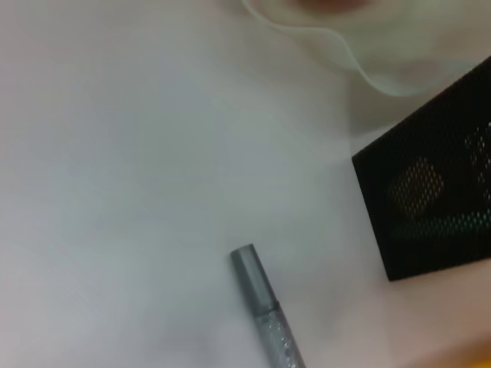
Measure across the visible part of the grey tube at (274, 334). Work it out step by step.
Actual span ≈ 1.5 cm
Edge pixels: (260, 340), (289, 328)
Span in the image = √((289 - 260)² + (340 - 328)²) = 31 px
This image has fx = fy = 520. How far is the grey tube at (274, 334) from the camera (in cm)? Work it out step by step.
Distance from the camera = focal length · actual span / span in the image = 520 · 1.5 / 31 = 25.2 cm
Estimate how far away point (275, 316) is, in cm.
24.7
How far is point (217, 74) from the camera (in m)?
0.285
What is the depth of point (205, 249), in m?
0.258
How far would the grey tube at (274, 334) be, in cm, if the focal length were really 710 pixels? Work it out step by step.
Distance from the camera = focal length · actual span / span in the image = 710 · 1.5 / 31 = 34.4 cm
